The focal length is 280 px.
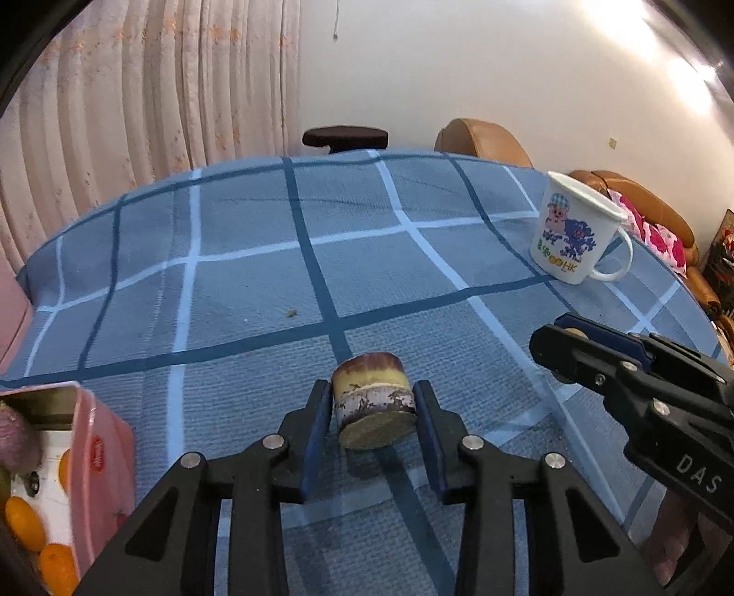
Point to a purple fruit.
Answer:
(16, 443)

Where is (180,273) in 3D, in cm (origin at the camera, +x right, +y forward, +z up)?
(-16.0, 19.8, 3.6)

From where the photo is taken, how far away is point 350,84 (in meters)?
1.72

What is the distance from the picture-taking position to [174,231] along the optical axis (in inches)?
8.80

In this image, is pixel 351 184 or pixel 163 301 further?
pixel 351 184

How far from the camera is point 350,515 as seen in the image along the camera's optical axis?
0.10 metres

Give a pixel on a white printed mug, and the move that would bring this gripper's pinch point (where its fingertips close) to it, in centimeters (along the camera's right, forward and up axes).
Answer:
(574, 239), offset (19.3, 7.8, 10.8)

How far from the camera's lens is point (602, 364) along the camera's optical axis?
8.0cm

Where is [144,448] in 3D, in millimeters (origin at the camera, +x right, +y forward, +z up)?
(-123, 104, -72)

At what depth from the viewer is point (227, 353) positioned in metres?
0.15

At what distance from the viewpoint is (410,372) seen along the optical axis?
0.16 metres

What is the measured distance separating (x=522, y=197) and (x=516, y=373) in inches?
11.41

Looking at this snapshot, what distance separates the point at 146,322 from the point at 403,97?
2.44 meters

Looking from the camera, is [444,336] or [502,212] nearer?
[444,336]

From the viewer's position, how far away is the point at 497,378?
0.15m

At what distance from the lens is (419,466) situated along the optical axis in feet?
0.39

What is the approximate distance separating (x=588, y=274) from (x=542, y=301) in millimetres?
91

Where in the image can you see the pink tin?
(99, 452)

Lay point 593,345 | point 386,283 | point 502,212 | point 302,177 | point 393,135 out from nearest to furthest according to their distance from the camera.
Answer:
point 593,345 → point 386,283 → point 302,177 → point 502,212 → point 393,135

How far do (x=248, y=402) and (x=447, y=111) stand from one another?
249.5 centimetres
